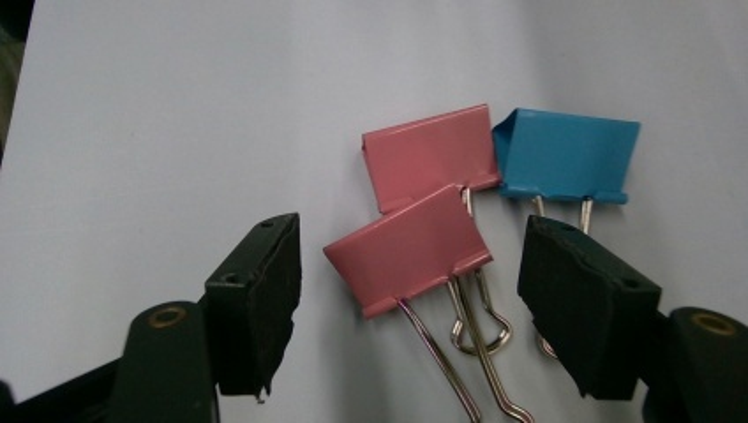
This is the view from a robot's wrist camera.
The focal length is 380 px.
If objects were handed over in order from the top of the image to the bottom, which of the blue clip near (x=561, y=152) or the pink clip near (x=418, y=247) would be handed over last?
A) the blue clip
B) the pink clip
B) the pink clip

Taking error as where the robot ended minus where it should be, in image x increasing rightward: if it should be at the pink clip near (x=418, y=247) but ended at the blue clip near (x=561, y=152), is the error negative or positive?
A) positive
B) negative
A) positive

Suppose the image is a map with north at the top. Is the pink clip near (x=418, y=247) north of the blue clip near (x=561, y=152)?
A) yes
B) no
B) no

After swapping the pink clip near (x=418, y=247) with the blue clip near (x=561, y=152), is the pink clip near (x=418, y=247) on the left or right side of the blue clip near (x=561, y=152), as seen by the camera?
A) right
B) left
A) right

